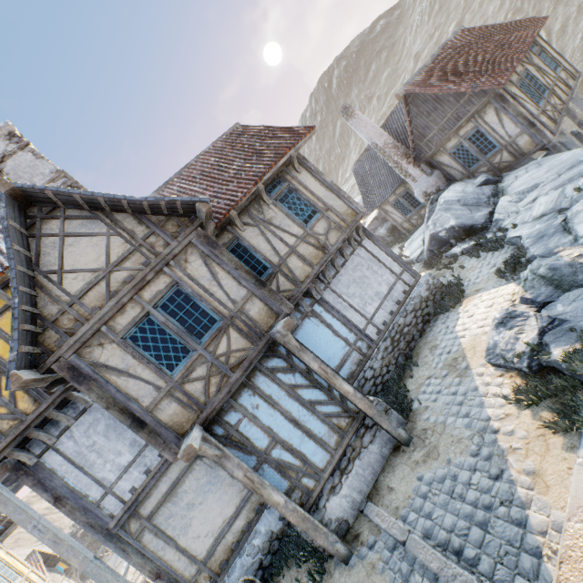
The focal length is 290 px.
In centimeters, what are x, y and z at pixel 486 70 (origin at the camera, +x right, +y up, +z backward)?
(799, 903, -1191)

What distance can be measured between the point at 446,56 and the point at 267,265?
47.6 feet

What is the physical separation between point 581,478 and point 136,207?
348 inches

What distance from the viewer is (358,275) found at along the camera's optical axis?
972cm

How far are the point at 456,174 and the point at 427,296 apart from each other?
844 cm

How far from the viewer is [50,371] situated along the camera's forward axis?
5.77m

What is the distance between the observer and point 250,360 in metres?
6.53

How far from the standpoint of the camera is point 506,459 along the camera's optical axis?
15.5ft

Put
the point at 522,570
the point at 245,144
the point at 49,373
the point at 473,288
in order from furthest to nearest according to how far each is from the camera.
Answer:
the point at 245,144 > the point at 473,288 > the point at 49,373 > the point at 522,570

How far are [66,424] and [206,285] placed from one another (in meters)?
5.10

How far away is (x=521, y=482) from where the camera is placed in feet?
14.2

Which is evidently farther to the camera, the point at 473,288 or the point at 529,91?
the point at 529,91

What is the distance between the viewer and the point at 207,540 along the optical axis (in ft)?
24.5

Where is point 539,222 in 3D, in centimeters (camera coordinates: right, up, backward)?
(668, 185, -785)

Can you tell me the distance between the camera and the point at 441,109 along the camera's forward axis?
1282 centimetres

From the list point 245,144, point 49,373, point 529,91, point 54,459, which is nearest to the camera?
point 49,373

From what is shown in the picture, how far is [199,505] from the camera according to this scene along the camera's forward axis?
7625 mm

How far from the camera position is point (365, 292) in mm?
9641

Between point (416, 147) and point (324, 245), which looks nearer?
point (324, 245)

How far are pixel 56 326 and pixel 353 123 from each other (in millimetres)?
15625

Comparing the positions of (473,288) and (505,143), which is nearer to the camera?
(473,288)

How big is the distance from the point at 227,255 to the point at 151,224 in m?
1.83

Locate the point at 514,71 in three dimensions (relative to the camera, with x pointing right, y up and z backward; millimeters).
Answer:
(9264, 9151, -12125)
